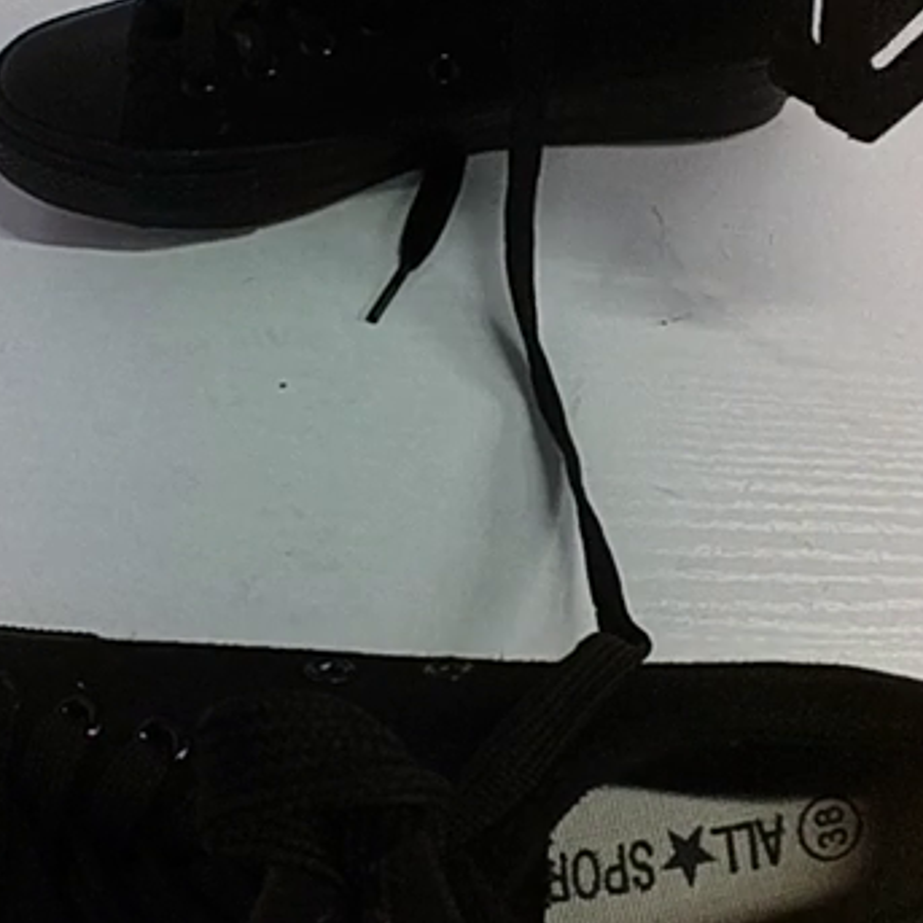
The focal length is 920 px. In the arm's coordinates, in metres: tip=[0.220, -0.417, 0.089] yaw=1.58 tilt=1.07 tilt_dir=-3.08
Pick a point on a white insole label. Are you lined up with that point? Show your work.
White insole label: at (684, 873)
Spot straight below the gripper: (407, 858)
Offset right in the picture ≈ 0.051 m
Offset up in the picture ≈ -0.007 m
Picture right, in the arm's axes = (cos(yaw), sin(yaw)) = (cos(1.58), sin(1.58)) = (-0.009, 1.000)
Picture up, in the arm's axes = (-sin(yaw), cos(yaw)) = (-1.000, -0.009)
Move = offset right * picture right + offset up * picture up = 0.051 * (-0.009, 1.000) + (-0.007) * (-1.000, -0.009) = (0.007, 0.051) m
Goal = tip + move = (0.220, -0.417) + (0.007, 0.051) = (0.227, -0.366) m
Length of the move = sqrt(0.007^2 + 0.051^2) = 0.051 m
Lined up (within 0.02 m)? 0.051 >= 0.02, so no
